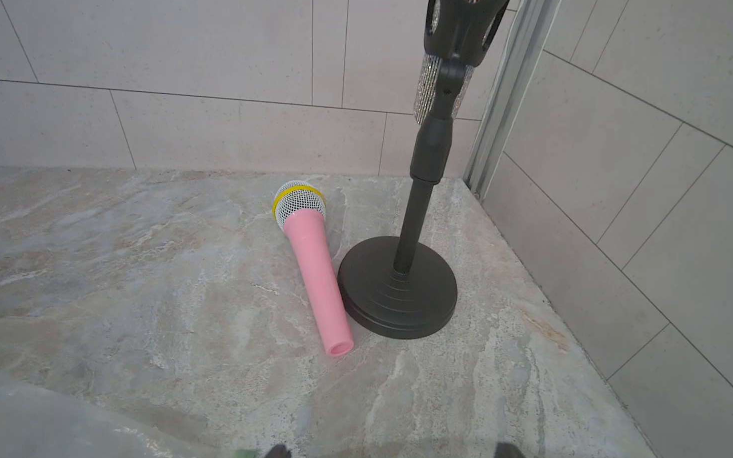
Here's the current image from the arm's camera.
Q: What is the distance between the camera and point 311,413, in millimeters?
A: It's roughly 227 millimeters from the lens.
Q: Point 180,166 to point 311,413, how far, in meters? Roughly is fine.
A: About 0.35 meters apart.
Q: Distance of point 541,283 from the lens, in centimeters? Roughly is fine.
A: It's 35 centimeters away.
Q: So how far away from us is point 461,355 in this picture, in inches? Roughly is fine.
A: It's about 11 inches away.
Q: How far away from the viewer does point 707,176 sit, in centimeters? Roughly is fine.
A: 22 centimeters.
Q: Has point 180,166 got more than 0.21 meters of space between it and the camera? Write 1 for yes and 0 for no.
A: 1
